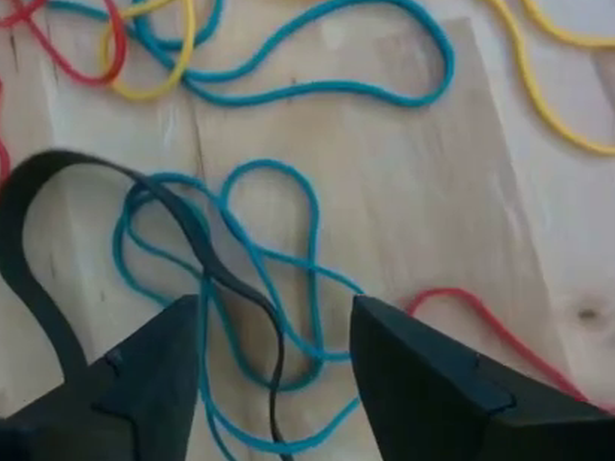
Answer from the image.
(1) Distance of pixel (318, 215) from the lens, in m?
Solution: 0.146 meters from the camera.
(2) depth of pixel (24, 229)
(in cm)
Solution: Maybe 14.1 centimeters.
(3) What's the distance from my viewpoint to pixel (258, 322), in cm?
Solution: I'd estimate 14.3 centimeters.
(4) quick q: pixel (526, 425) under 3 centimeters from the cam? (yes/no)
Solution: No
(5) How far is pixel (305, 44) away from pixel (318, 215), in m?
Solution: Close to 0.053 meters.
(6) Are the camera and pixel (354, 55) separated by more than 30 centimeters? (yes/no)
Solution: No
